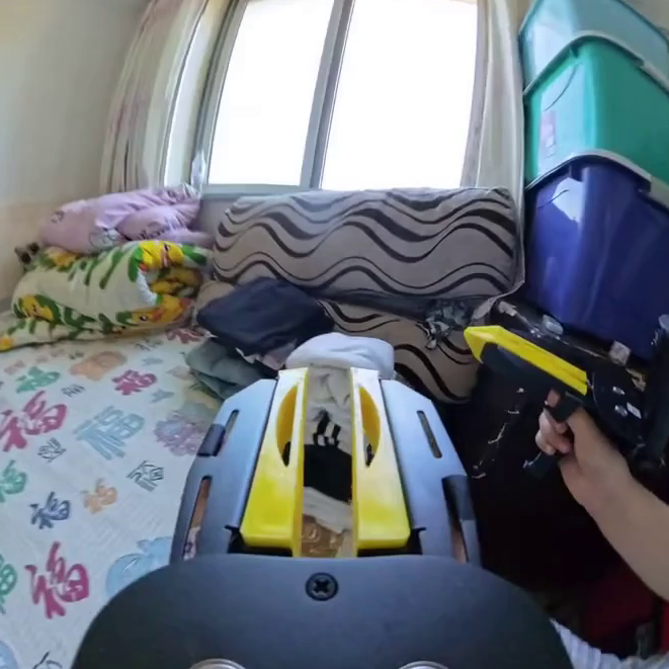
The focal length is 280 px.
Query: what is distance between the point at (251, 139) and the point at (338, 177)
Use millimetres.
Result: 654 millimetres
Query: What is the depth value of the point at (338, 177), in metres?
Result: 1.457 metres
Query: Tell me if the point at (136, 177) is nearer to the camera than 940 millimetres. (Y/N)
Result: N
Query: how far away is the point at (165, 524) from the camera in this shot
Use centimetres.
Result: 38.4 centimetres
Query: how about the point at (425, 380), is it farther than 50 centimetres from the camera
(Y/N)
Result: Y
